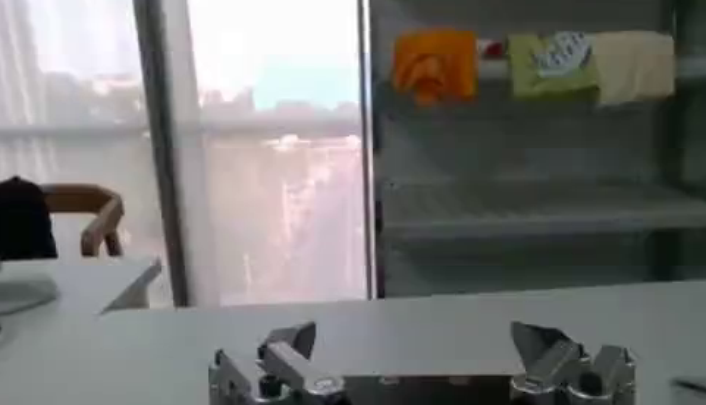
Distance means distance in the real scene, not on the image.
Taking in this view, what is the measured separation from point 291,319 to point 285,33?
4.136 feet

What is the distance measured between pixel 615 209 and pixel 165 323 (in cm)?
107.4

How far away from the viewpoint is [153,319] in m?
0.56

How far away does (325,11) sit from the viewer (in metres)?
1.57

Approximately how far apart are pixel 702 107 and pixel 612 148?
25.7 cm

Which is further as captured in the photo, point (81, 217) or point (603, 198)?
point (81, 217)

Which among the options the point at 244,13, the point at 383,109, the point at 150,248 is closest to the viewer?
the point at 383,109

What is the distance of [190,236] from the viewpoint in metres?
1.77

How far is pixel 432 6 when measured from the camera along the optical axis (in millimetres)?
1398

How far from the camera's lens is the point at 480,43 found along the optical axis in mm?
1108

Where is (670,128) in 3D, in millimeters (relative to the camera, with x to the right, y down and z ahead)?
(962, -225, 1403)

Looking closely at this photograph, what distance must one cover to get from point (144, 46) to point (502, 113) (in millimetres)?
1169

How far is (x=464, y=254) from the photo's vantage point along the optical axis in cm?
149.7

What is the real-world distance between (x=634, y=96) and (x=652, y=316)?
73.0 centimetres

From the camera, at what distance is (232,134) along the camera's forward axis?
1.68 metres

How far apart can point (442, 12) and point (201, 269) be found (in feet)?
3.93

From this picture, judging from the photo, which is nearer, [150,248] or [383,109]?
[383,109]

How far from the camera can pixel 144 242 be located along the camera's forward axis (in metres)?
1.79

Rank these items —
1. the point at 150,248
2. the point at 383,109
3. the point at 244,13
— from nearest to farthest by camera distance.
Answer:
the point at 383,109, the point at 244,13, the point at 150,248

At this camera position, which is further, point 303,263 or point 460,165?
point 303,263

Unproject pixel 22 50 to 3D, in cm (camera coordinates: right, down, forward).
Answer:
(-108.1, -49.8, 166.8)

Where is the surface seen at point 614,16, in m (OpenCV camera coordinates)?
(0.783, -0.556, 1.403)

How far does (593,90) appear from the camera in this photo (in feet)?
3.45
